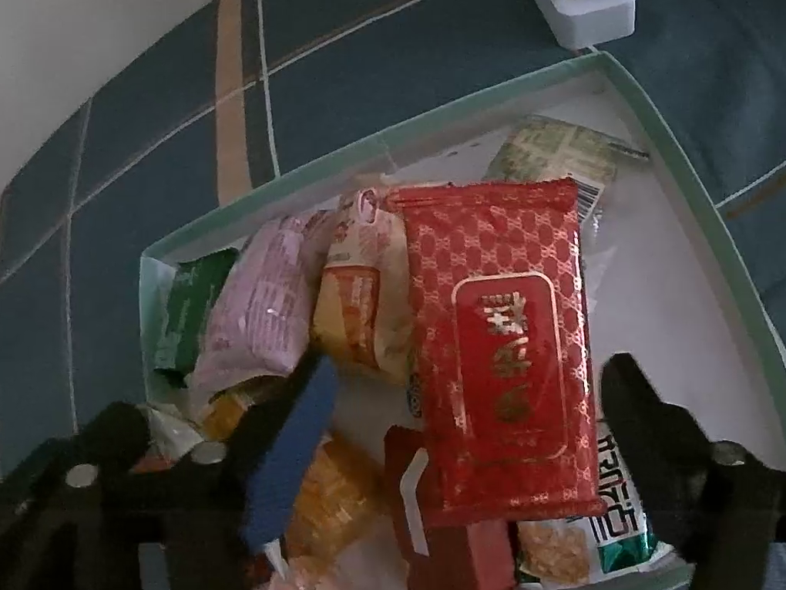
Q1. If this photo were rotated 90 degrees counterclockwise, would the red packet at x=503, y=369 be below or above the green packet at x=195, y=288?
A1. above

Q2. If a cloth is pulled across the picture starting from the right edge, which gets covered first: the red packet at x=503, y=369 or the green packet at x=195, y=288?
A2. the red packet

Q3. If the camera may only move in a straight line, which of the red packet at x=503, y=369 or the green packet at x=195, y=288 is the longer trip to bump?
A3. the green packet

Q4. If pixel size alone were used to judge real size, would that method overestimate or underestimate the green packet at x=195, y=288 relative to the red packet at x=503, y=369?
A4. underestimate

